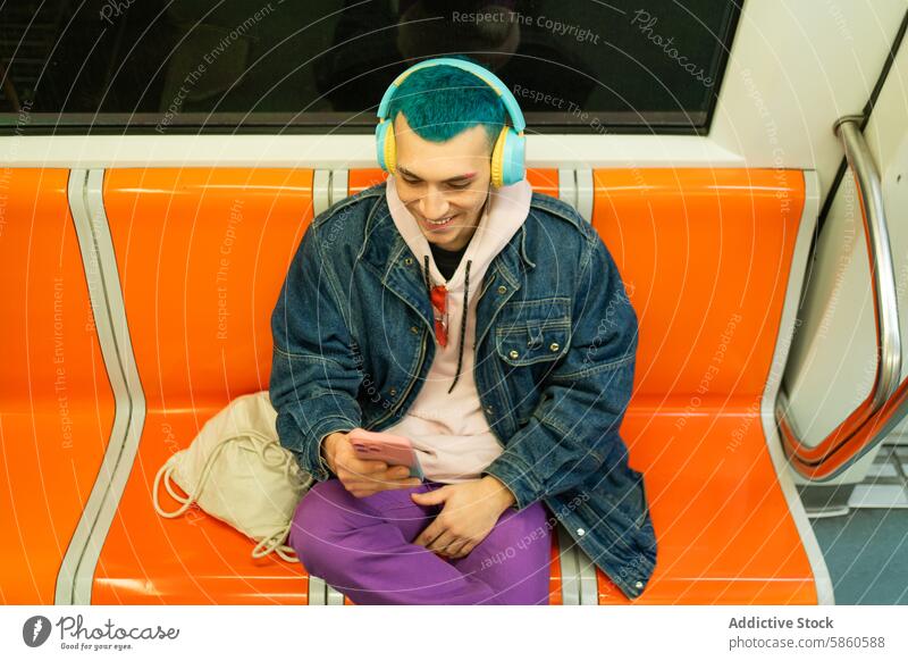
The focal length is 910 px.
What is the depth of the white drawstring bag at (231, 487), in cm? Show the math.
Edge pixels: (259, 391), (259, 558)
Real size ≈ 29.6 cm
Size in the image = 558 - 391 = 167 px
Depth = focal length · real size / size in the image = 910 · 29.6 / 167 = 161.3 cm
